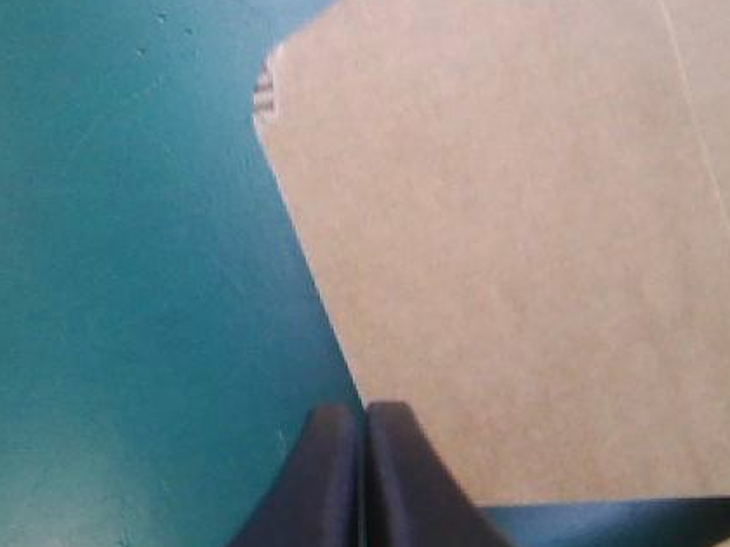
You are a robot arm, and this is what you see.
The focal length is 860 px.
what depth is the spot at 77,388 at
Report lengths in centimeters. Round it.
around 26 centimeters
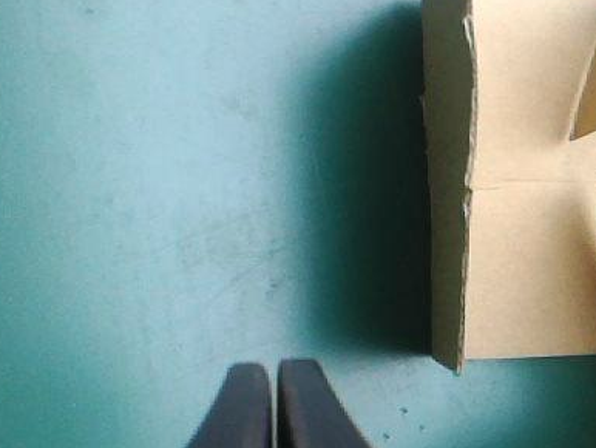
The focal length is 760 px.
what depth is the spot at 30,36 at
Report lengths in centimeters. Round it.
around 31 centimeters
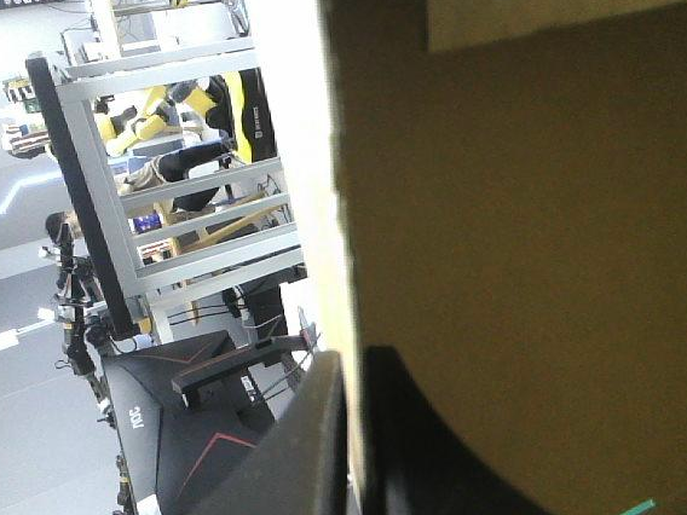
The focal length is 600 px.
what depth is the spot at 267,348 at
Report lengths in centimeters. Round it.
around 174 centimeters
